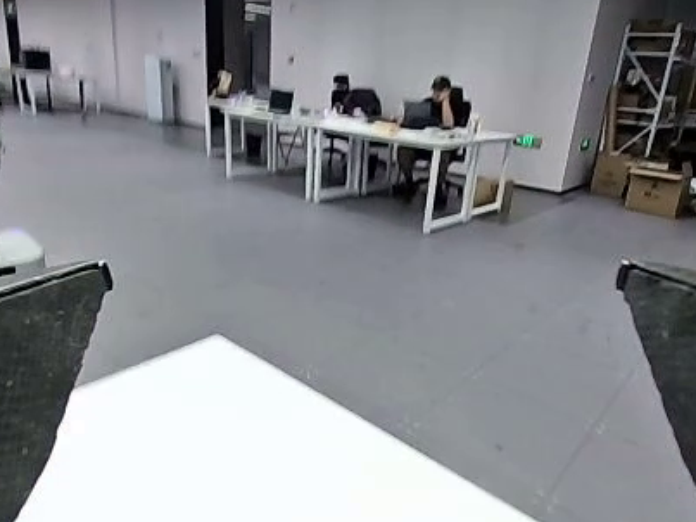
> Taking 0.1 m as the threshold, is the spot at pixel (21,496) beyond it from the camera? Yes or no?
no
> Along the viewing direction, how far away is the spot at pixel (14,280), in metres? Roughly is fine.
around 0.08 m
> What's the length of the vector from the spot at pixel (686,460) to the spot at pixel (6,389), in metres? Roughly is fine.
around 0.10 m
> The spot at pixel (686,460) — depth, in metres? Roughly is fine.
around 0.08 m
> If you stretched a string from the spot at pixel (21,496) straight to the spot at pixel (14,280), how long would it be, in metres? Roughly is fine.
around 0.03 m
